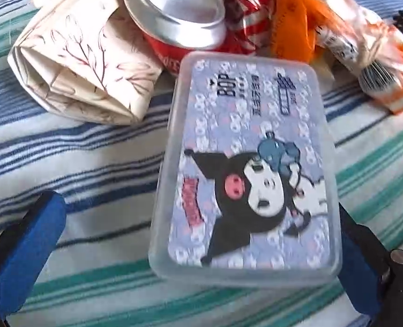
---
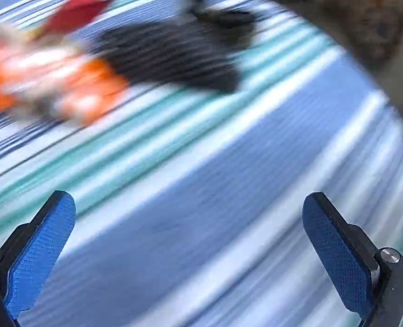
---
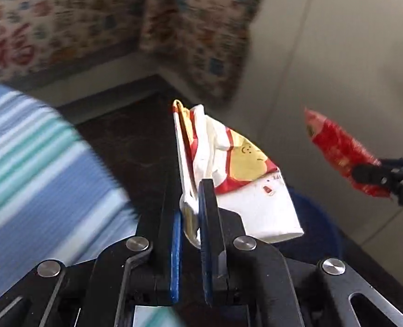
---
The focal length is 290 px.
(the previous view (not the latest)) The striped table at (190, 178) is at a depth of 7.2 inches.
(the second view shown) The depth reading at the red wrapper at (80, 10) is 7.1 inches.
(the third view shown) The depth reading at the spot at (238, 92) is 29.7 inches.
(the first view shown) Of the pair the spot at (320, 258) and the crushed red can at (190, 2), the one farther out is the crushed red can at (190, 2).
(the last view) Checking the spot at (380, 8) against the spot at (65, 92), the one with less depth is the spot at (380, 8).
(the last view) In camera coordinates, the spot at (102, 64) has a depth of 30.9 inches.
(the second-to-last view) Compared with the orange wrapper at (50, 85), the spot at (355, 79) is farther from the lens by 3.3 inches.
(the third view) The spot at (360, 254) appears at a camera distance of 26.3 inches.
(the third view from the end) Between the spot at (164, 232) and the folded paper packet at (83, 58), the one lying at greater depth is the folded paper packet at (83, 58).
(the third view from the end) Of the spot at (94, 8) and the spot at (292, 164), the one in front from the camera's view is the spot at (292, 164).
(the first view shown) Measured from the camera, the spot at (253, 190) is 3.1 inches away.
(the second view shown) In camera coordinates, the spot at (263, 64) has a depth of 9.8 inches.
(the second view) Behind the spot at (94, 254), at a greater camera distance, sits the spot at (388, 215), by 1.0 inches.
